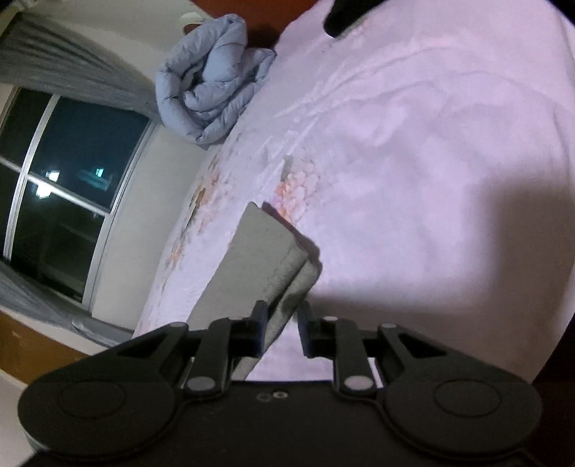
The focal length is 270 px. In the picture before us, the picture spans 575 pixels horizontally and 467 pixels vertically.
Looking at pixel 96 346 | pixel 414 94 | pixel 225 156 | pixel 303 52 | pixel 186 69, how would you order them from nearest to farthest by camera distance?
pixel 414 94, pixel 303 52, pixel 225 156, pixel 186 69, pixel 96 346

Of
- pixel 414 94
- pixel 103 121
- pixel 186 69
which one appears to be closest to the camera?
pixel 414 94

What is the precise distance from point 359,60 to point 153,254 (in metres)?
1.805

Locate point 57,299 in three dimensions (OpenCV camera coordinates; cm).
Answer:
(-176.7, 40.9, 151.6)

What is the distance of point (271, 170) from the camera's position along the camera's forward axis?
0.816ft

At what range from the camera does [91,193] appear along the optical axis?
1.516 m

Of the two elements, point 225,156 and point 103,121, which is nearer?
point 225,156

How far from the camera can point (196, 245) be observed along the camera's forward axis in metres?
0.435

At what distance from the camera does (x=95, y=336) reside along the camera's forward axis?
5.057ft

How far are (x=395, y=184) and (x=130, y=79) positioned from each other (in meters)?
1.878

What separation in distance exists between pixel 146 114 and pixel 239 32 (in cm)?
111.4

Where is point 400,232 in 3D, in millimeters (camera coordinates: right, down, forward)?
(54, -7, 116)

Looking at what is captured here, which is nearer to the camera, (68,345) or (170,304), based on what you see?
(170,304)

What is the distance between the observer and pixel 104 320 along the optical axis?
5.512ft

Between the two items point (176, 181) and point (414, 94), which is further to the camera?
point (176, 181)

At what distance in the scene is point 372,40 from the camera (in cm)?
17.1

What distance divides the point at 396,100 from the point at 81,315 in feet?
7.396

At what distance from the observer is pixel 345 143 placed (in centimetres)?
16.1

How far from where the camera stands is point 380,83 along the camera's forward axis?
0.469 ft

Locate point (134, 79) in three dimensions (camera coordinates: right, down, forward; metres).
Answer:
(-0.968, -1.092, 1.297)

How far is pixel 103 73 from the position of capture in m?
1.177

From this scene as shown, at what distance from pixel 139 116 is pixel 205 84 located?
1168 millimetres

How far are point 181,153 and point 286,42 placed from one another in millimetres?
1185
